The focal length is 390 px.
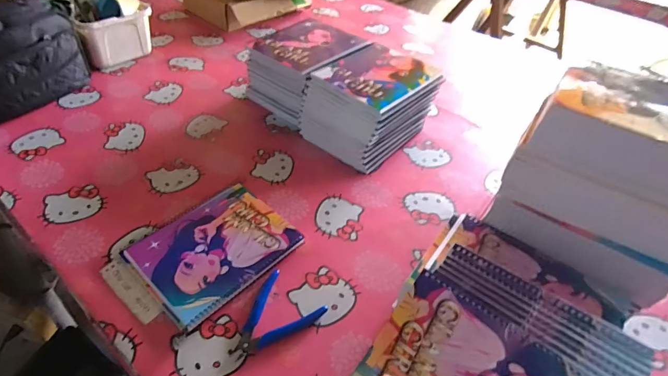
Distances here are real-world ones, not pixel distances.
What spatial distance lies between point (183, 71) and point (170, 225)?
0.478 m

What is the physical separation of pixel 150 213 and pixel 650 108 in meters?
0.619

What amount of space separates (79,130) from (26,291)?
1.592 ft

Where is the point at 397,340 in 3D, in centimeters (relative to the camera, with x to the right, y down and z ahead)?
(6.7, 16.4, 41.9)

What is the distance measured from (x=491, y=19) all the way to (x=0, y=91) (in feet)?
6.969

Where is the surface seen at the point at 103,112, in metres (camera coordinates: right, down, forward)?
(-0.446, -0.146, 0.706)

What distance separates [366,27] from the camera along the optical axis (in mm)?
1144

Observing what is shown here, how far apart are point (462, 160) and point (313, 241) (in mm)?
350

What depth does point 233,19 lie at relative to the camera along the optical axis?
100.1cm

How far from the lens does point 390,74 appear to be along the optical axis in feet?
2.269

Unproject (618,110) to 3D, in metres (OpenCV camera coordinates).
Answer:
(0.287, -0.078, 0.438)

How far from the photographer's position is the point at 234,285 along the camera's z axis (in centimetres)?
47.7

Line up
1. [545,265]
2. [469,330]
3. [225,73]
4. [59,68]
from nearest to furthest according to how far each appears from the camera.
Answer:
1. [469,330]
2. [545,265]
3. [59,68]
4. [225,73]

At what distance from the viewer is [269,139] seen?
716mm

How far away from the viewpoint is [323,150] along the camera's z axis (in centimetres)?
71.7

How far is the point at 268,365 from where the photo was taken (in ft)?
1.371

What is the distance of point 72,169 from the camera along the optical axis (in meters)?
0.585

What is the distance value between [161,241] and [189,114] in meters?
0.333

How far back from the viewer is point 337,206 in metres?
0.619

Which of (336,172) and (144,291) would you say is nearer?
(144,291)

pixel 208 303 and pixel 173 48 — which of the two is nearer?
pixel 208 303

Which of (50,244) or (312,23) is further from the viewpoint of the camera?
(312,23)

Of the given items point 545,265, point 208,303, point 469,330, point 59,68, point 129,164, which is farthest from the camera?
point 59,68
